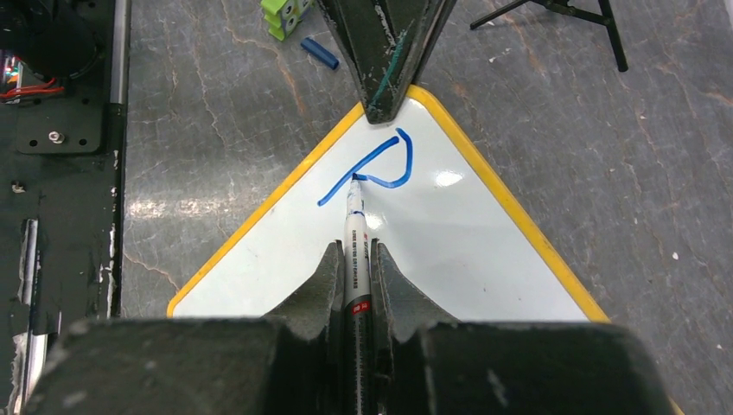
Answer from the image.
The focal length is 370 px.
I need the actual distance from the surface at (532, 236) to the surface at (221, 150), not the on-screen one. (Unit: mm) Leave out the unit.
296
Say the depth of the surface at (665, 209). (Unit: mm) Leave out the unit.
404
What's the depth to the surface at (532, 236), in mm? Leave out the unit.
161
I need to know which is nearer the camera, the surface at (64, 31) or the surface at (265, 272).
surface at (265, 272)
